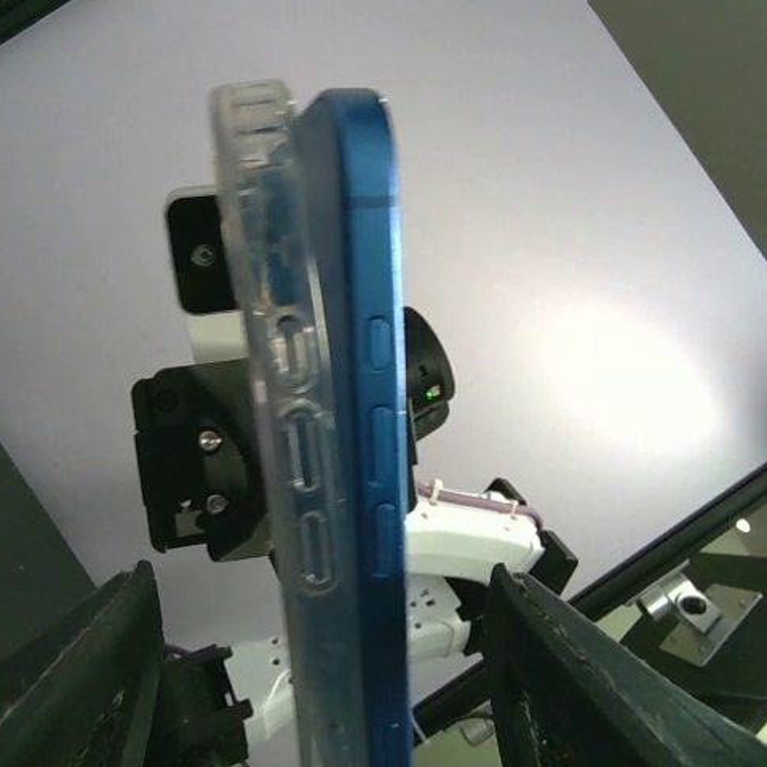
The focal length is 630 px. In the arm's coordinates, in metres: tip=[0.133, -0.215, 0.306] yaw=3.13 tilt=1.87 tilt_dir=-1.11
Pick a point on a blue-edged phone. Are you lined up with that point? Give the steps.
Blue-edged phone: pixel (342, 131)
Going straight down, the gripper lands at: (296, 623)
Offset right in the image ≈ -0.050 m (as if seen from straight overhead; perspective puts the point's pixel right of the landing spot)
Offset up in the image ≈ -0.027 m (as if seen from straight overhead; perspective puts the point's pixel above the landing spot)
Image right, in the arm's axes = (cos(yaw), sin(yaw)) = (cos(3.13), sin(3.13)) = (-1.000, 0.012)
Image up, in the arm's axes = (-sin(yaw), cos(yaw)) = (-0.012, -1.000)
Move = offset right × image right + offset up × image up = -0.050 × (-1.000, 0.012) + (-0.027) × (-0.012, -1.000) = (0.050, 0.026) m
New position = tip + move = (0.133, -0.215) + (0.050, 0.026) = (0.183, -0.189) m
Distance to move = √(0.050² + 0.026²) = 0.056 m
Lined up (within 0.02 m)? 0.056 ≥ 0.02, so no
